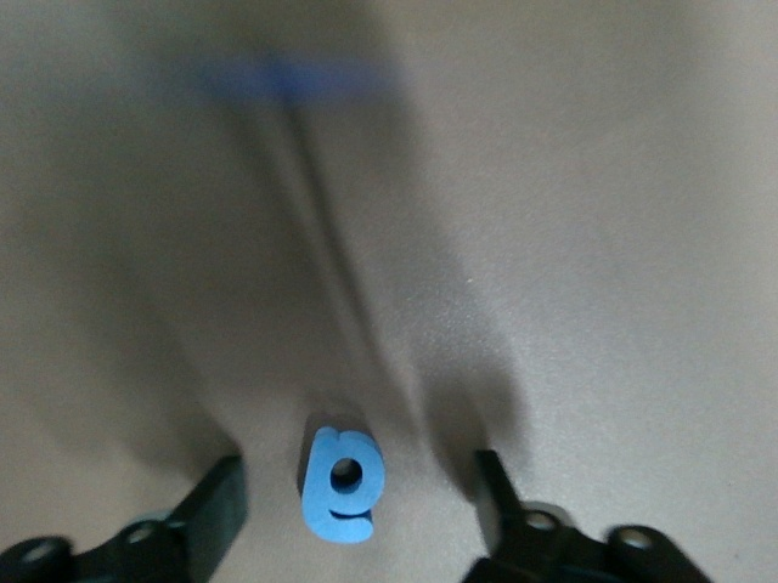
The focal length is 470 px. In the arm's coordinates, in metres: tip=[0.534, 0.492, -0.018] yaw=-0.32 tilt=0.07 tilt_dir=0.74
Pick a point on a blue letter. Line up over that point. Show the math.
Blue letter: at (340, 481)
Spot straight below the gripper: (360, 464)
Gap right in the picture ≈ -0.006 m
Gap up in the picture ≈ 0.001 m
Picture right, in the arm's axes = (cos(yaw), sin(yaw)) = (cos(-0.32), sin(-0.32)) = (0.949, -0.315)
Picture up, in the arm's axes = (-sin(yaw), cos(yaw)) = (0.315, 0.949)
Move = gap right × picture right + gap up × picture up = -0.006 × (0.949, -0.315) + 0.001 × (0.315, 0.949) = (-0.005, 0.003) m
Goal = tip + move = (0.534, 0.492) + (-0.005, 0.003) = (0.529, 0.495) m
Length of the move = √((-0.005)² + 0.003²) = 0.006 m
Lined up before the move (within 0.02 m)? 0.006 < 0.02, so yes
